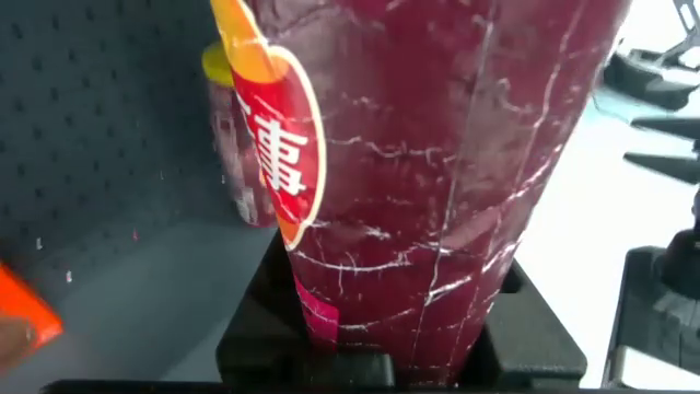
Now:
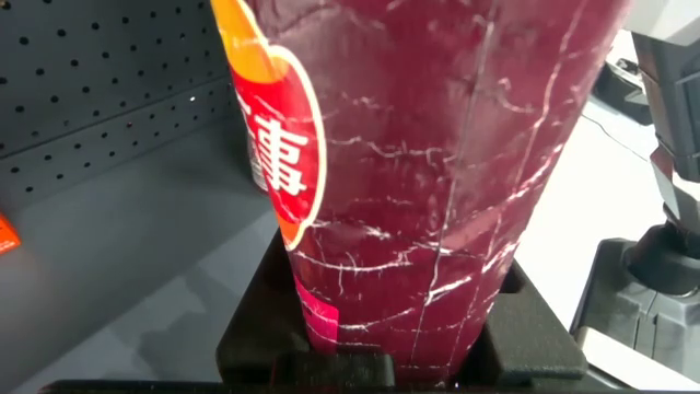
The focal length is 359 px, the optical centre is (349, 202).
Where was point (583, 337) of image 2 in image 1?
[622, 357]
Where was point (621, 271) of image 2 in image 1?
[654, 283]
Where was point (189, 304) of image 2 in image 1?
[215, 369]
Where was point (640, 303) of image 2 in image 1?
[680, 316]
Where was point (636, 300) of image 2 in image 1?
[674, 312]
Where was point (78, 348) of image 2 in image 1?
out of view
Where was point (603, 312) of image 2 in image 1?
[640, 328]
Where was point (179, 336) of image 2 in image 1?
out of view
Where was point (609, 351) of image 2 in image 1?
[651, 373]
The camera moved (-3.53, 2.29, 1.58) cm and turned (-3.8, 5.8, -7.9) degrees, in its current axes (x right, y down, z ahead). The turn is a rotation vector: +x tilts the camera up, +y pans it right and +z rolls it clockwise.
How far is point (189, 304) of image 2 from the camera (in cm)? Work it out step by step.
In image 1: (215, 369)
Lens distortion: small
With the camera's turn undone = (215, 369) rotated by (3.8, -5.8, 7.9) degrees = (155, 325)
Shift in x = 155 − 189 = -34 px
Pixels from centre = 155 − 349 = -194 px
Depth = (focal length × move right − pixels from centre × move ahead) / shift = (359 × (-3.53) − (-194) × 1.58) / (-34) = (-1267.27 − (-306.52)) / (-34) = -960.75 / (-34) = 28.3 cm
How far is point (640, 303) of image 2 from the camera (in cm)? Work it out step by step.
In image 1: (680, 316)
Lens distortion: small
With the camera's turn undone = (680, 316) rotated by (3.8, -5.8, 7.9) degrees = (598, 320)
Shift in x = 598 − 640 = -42 px
Pixels from centre = 598 − 349 = 249 px
Depth = (focal length × move right − pixels from centre × move ahead) / shift = (359 × (-3.53) − 249 × 1.58) / (-42) = (-1267.27 − 393.42) / (-42) = -1660.69 / (-42) = 39.5 cm
